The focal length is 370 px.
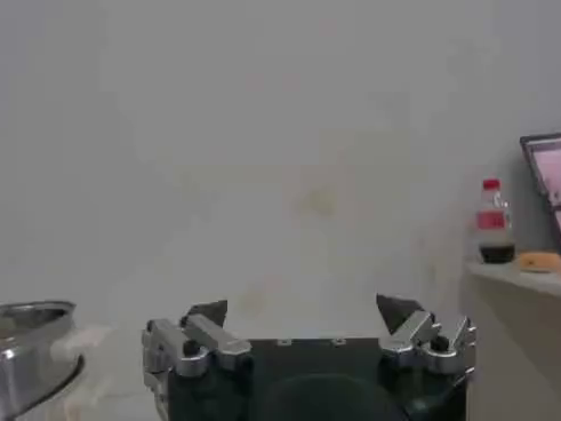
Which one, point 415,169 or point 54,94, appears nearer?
point 54,94

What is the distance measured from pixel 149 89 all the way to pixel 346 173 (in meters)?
0.408

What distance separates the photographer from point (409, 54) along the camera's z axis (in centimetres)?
77.6

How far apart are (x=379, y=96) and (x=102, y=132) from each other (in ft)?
1.773

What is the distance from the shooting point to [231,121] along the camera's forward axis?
71.4 cm

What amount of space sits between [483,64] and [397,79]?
20.9 cm

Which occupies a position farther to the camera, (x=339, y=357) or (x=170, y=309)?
(x=170, y=309)

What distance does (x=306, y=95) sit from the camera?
740 millimetres

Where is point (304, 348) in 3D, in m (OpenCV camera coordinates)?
(0.009, 0.050, 0.134)

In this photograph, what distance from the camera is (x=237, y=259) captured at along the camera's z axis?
72.1 centimetres

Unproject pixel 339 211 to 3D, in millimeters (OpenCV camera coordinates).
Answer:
(120, 2, 754)

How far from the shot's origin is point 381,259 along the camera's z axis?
76.9cm

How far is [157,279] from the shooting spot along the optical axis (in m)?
0.696

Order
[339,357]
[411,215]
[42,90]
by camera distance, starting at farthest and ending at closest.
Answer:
[411,215] → [42,90] → [339,357]

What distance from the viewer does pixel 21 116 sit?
2.095 feet

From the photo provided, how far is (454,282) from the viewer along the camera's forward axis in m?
0.793

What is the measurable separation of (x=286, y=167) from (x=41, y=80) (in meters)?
0.455

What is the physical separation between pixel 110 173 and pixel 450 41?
0.742 metres

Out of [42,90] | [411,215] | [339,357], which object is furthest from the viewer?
[411,215]

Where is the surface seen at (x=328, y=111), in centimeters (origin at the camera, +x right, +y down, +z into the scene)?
(9.6, -19.7, 74.7)

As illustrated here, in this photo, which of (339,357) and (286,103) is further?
(286,103)

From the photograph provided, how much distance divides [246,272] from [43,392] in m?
0.393

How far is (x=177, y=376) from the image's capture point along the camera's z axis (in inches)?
4.78
